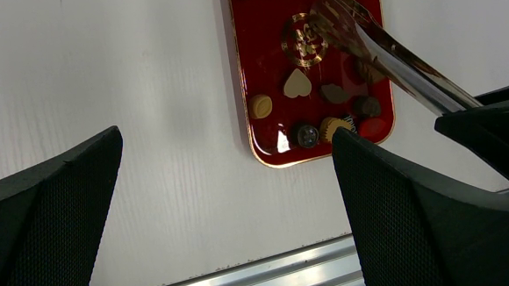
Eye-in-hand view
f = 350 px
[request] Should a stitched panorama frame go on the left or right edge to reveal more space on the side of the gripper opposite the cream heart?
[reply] left
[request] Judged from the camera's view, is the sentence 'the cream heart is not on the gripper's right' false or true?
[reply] false
